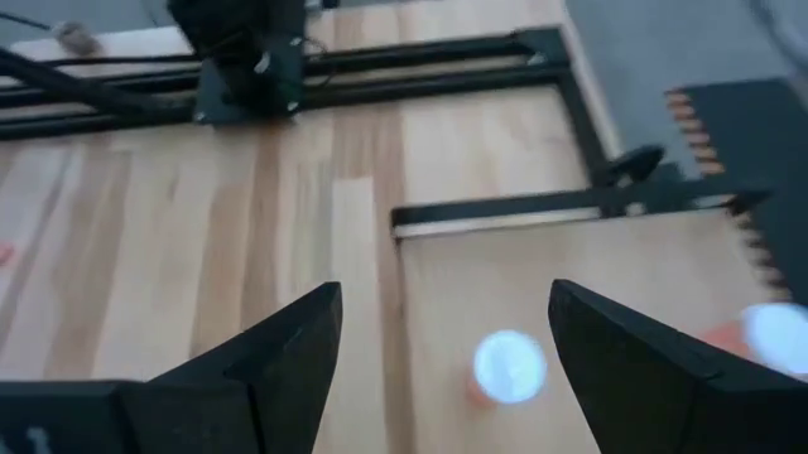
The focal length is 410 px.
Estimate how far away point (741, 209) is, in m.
0.23
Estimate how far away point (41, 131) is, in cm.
48.9
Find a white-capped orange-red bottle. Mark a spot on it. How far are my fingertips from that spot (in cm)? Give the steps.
Where the fingertips would meet: at (448, 297), depth: about 10.9 cm
White-capped orange-red bottle: at (508, 370), depth: about 15.1 cm
Ahead = object depth - fingertip depth = 15.1 - 10.9 = 4.2 cm
Right of the fingertips: about 2.6 cm
Down from the fingertips: about 3.4 cm
Straight-line distance = sqrt(ahead^2 + right^2 + down^2) = sqrt(4.2^2 + 2.6^2 + 3.4^2) = 6.0 cm
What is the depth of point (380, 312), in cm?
37.4
